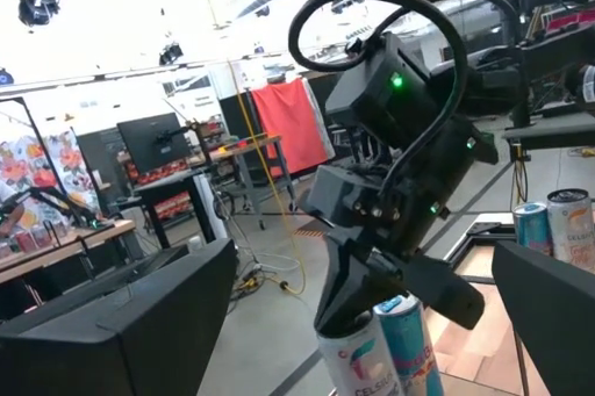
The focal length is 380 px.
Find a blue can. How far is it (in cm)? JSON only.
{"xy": [411, 344], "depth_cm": 35.8}
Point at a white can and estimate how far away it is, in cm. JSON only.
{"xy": [351, 355], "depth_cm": 31.5}
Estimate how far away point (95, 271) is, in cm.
264.5
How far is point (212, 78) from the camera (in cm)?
521.6
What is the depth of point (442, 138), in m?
0.290
